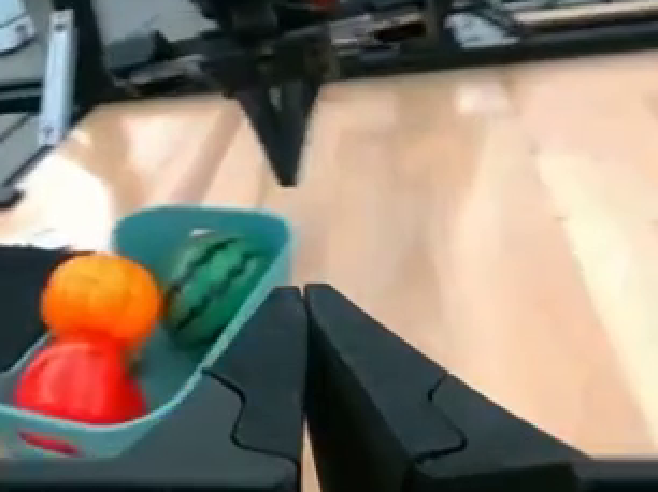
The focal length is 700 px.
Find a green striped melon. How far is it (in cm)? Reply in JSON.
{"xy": [220, 263], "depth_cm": 32.6}
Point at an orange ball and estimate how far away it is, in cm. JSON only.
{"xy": [102, 295], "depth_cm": 30.1}
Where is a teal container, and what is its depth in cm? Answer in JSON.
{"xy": [153, 230], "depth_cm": 36.4}
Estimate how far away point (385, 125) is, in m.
0.582
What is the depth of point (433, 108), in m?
0.597
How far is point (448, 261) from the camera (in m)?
0.392
